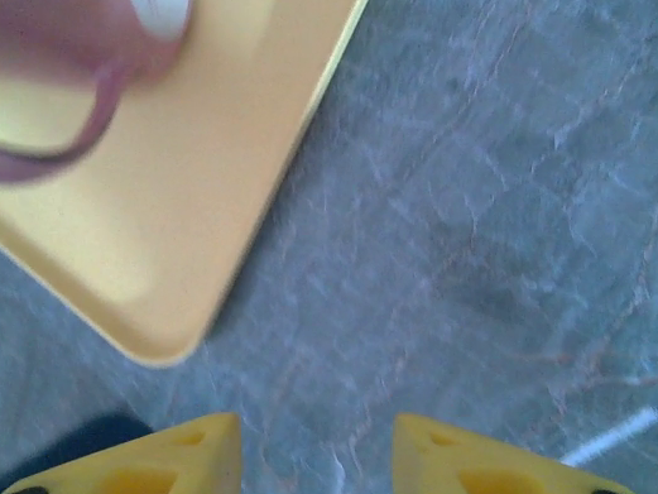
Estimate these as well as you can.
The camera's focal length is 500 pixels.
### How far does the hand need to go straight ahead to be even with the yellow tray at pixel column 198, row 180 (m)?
0.140 m

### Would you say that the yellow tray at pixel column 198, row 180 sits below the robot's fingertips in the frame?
no

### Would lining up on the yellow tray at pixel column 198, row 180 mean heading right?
no

